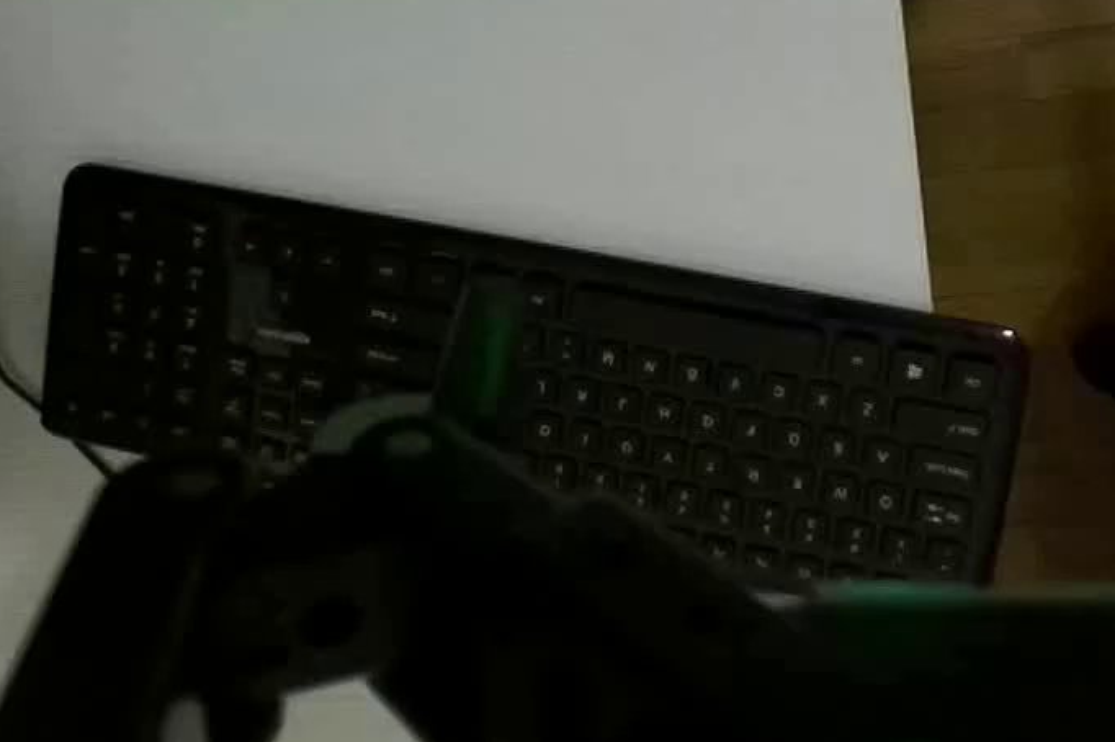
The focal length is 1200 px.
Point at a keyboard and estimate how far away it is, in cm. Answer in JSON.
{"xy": [793, 419], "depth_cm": 51.5}
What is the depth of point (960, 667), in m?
0.088
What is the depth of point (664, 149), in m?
0.522
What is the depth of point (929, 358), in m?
0.501
